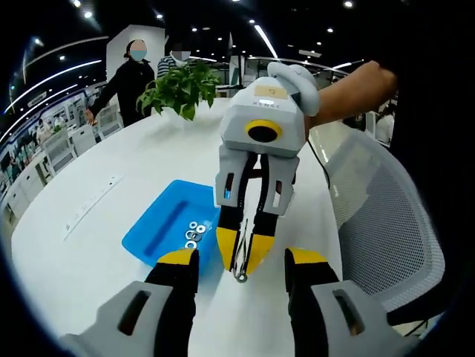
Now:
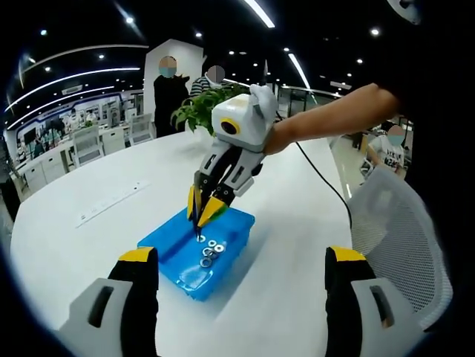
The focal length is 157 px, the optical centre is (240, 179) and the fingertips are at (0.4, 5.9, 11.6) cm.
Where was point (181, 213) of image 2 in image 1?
[159, 199]
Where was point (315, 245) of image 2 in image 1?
[296, 216]
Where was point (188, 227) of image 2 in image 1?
[169, 211]
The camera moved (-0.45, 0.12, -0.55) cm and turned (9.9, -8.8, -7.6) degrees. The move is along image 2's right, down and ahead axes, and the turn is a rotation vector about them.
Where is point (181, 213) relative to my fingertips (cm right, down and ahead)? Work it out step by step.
Match in image 1: (159, 199)
Lens distortion: small
Corrected for the turn = (159, 199) rotated by (-9.9, 8.8, 7.6) degrees = (182, 216)
Parallax in y = 216 - 213 = 3 px, too small to triangulate
Estimated depth ≈ 26.0 cm
Right of the camera ≈ -10.6 cm
Down from the camera ≈ 6.1 cm
From the fingertips = (right, down, depth) - fingertips = (-10.6, 6.1, 26.0) - (0.4, 5.9, 11.6) = (-11.0, 0.2, 14.4) cm
If I closed now, would that point be between the fingertips? no
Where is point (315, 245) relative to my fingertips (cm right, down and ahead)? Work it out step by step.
Match in image 1: (296, 216)
Lens distortion: too large to triangulate
Estimated depth ≈ 26.4 cm
Right of the camera ≈ 14.5 cm
Down from the camera ≈ 13.0 cm
From the fingertips = (right, down, depth) - fingertips = (14.5, 13.0, 26.4) - (0.4, 5.9, 11.6) = (14.1, 7.1, 14.8) cm
If I closed now, would that point be between the fingertips? no
